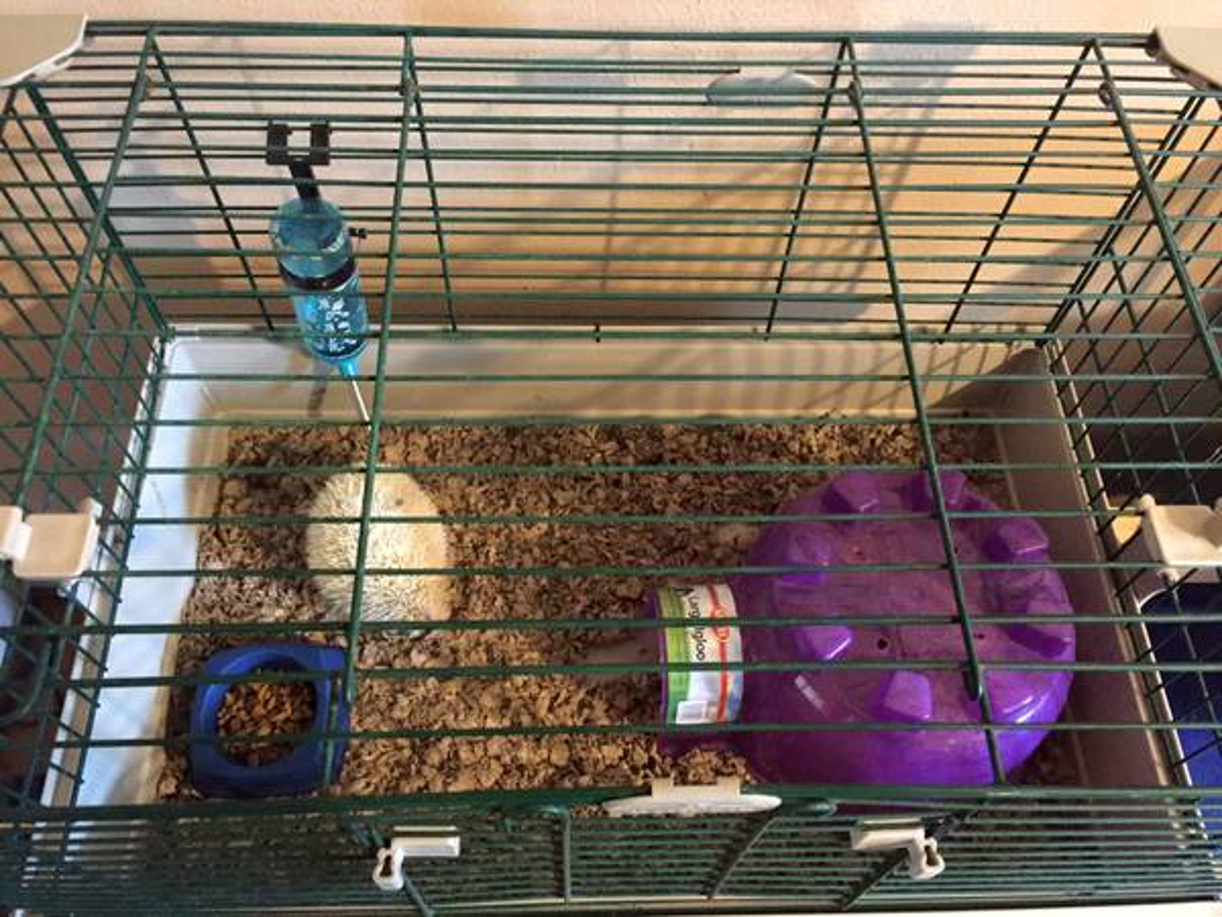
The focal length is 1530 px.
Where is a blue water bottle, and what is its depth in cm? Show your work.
Position in the image: (320, 267)
Edge pixels: (282, 125), (363, 418)
Apparent span = sqrt((363 - 282)^2 + (418 - 125)^2) = 304 px
Actual span ≈ 22.9 cm
Distance = focal length * actual span / apparent span = 1530 * 22.9 / 304 = 115.3 cm
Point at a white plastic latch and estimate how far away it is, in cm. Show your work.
Position in the image: (693, 799)
Edge pixels: (603, 803), (779, 797)
Apparent span = sqrt((779 - 603)^2 + (803 - 797)^2) = 176 px
Actual span ≈ 10.0 cm
Distance = focal length * actual span / apparent span = 1530 * 10.0 / 176 = 86.9 cm
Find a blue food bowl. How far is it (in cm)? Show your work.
Position in the image: (294, 763)
Edge pixels: (212, 795), (328, 646)
Apparent span = sqrt((328 - 212)^2 + (795 - 646)^2) = 189 px
Actual span ≈ 13.7 cm
Distance = focal length * actual span / apparent span = 1530 * 13.7 / 189 = 110.9 cm
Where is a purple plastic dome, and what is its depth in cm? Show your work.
Position in the image: (897, 642)
Edge pixels: (664, 736), (1056, 573)
Apparent span = sqrt((1056 - 664)^2 + (736 - 573)^2) = 425 px
Actual span ≈ 31.4 cm
Distance = focal length * actual span / apparent span = 1530 * 31.4 / 425 = 113.0 cm
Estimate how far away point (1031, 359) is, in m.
1.293
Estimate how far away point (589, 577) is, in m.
1.247
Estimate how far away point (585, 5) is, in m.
1.108
